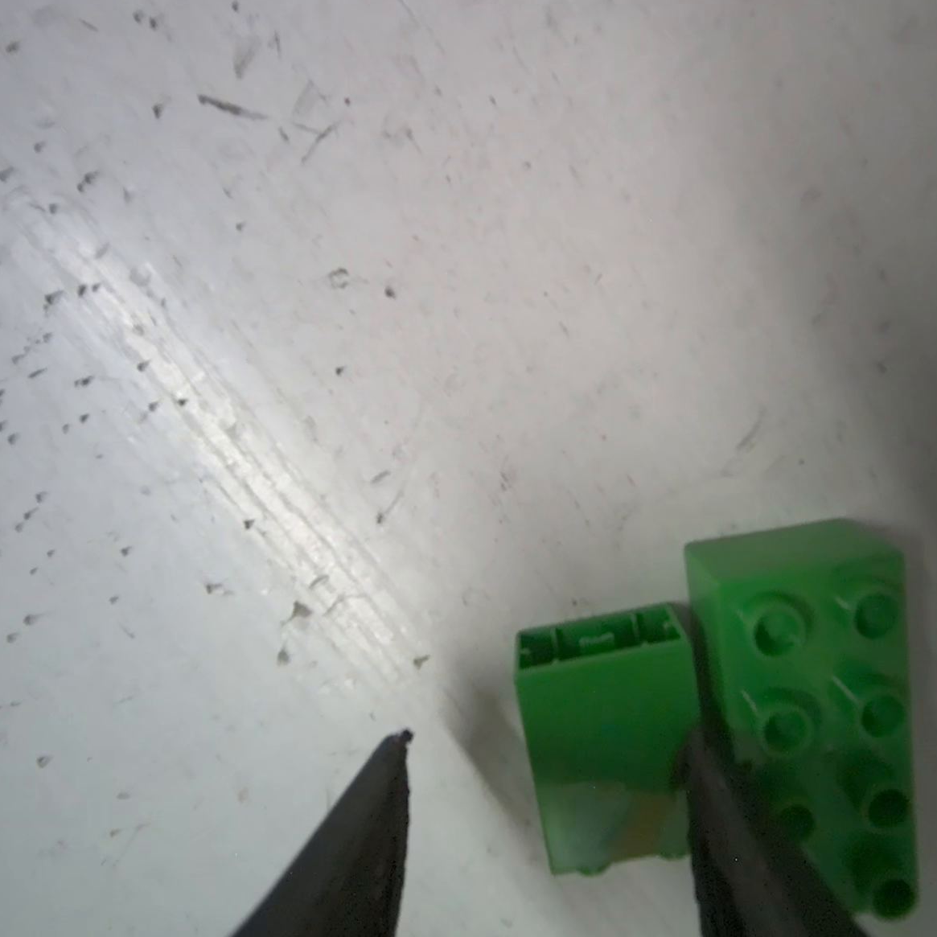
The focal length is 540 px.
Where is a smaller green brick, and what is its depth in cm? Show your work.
Pixel: (606, 673)
Endpoints: (529, 758), (692, 726)
Size in pixels = sqrt((692 - 529)^2 + (758 - 726)^2) = 166 px
Physical size ≈ 3.0 cm
Depth = focal length * physical size / size in pixels = 540 * 3.0 / 166 = 9.8 cm
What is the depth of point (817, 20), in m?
0.094
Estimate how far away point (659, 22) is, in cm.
9.3
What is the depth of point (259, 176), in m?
0.095
